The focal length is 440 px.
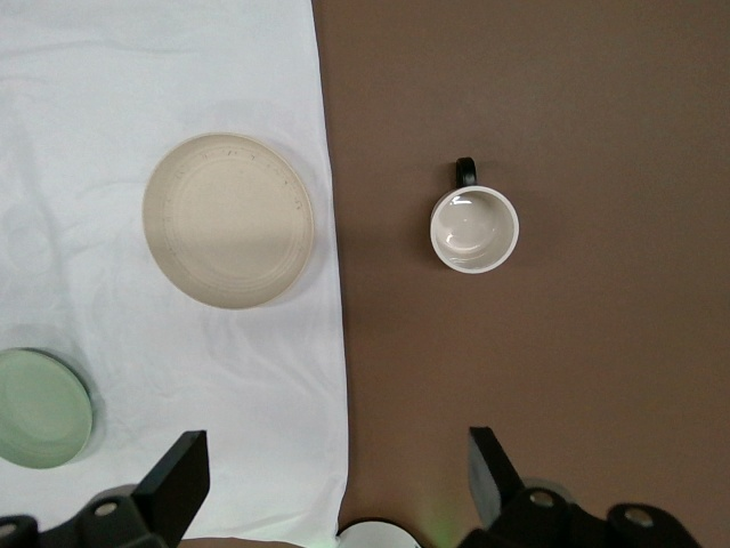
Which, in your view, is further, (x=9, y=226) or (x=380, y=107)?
(x=9, y=226)

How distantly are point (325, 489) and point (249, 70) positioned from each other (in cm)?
59.2

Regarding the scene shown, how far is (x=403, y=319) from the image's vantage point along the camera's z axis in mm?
597

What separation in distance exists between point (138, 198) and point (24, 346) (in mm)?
304

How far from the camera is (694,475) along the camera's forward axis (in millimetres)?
612

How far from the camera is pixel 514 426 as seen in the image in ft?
2.032

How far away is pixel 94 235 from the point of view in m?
0.602

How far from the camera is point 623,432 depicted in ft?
1.990

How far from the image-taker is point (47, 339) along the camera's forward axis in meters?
0.648

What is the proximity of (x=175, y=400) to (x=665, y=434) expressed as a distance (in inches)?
27.48

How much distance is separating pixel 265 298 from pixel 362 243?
0.485ft

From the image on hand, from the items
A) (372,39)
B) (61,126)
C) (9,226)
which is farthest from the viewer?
(9,226)

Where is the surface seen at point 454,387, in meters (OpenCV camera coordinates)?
(0.121, 0.155, 0.614)

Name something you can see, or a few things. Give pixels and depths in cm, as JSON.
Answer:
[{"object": "pale green plate", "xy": [40, 408], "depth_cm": 67.3}, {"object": "gray plate", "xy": [228, 220], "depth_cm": 57.6}, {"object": "white mug", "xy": [473, 230], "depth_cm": 55.9}]

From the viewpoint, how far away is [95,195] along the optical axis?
1.933ft

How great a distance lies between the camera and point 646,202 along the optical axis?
0.534 meters

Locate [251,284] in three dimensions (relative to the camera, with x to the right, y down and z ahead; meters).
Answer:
(-0.155, 0.012, 0.591)

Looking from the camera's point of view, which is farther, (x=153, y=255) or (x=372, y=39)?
(x=153, y=255)
